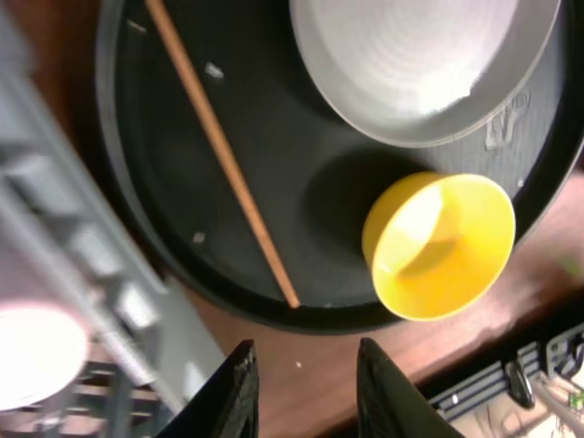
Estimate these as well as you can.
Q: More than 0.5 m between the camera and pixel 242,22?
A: nope
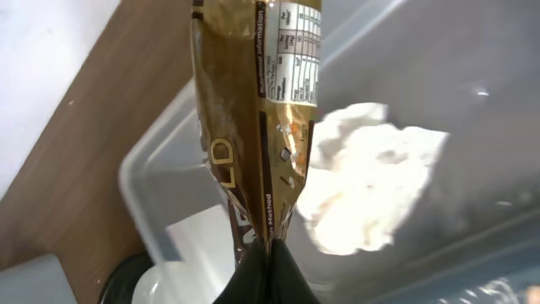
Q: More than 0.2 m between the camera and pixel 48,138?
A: yep
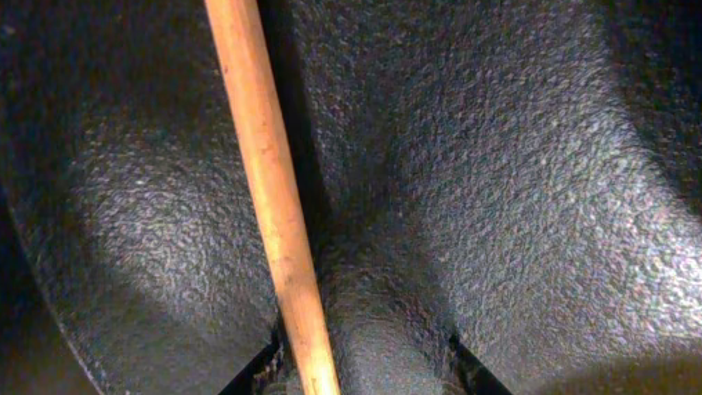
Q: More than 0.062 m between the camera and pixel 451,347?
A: yep
